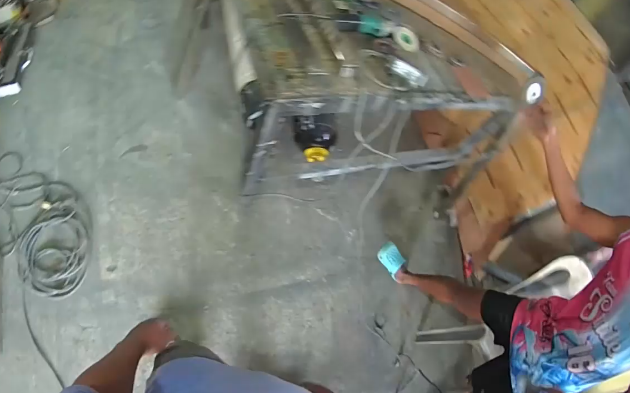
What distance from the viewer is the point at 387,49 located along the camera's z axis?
1.061 meters

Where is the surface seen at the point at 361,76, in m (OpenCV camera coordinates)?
(0.145, -0.342, 0.947)

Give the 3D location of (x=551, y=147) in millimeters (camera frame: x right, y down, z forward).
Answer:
(699, -131, 812)

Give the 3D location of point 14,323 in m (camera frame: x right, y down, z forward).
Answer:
(-1.178, 0.541, 0.911)

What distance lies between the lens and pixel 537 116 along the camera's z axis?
2.806 ft

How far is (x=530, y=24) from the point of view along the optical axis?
1.492 metres

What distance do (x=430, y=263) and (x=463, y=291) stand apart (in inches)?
18.99

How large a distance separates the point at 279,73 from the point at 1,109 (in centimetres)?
159.0

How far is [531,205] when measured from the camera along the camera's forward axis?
5.016 ft

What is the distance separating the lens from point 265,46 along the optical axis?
0.906 m

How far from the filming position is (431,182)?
1845mm

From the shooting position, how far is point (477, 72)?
1217 mm

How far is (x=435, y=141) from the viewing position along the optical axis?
6.604 ft

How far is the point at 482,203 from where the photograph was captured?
5.613 ft

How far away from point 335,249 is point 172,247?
72.6cm

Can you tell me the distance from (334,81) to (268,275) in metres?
0.866
